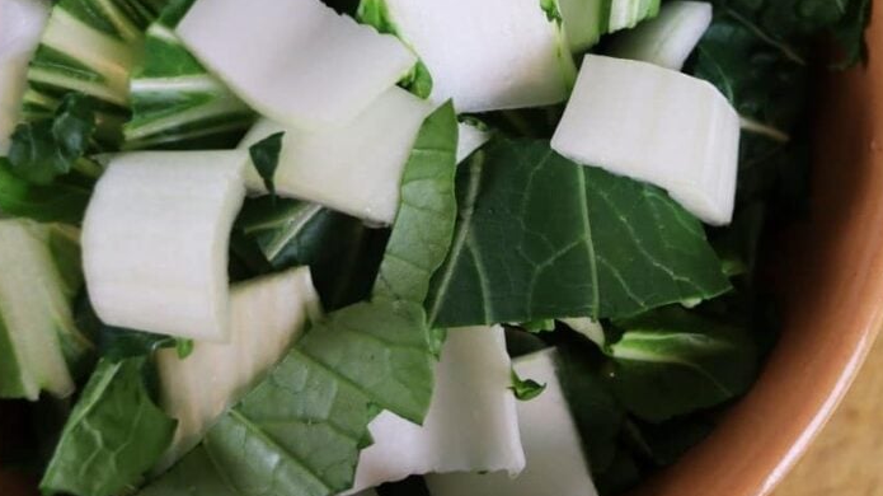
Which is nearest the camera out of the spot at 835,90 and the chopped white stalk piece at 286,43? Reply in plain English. Of the spot at 835,90 and the chopped white stalk piece at 286,43, the lower depth value goes to the chopped white stalk piece at 286,43.
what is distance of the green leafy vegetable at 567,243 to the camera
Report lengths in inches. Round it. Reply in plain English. The green leafy vegetable at 567,243 lies at roughly 17 inches from the camera.
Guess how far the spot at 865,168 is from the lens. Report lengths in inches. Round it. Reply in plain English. As far as I can tell, the spot at 865,168 is 18 inches from the camera.
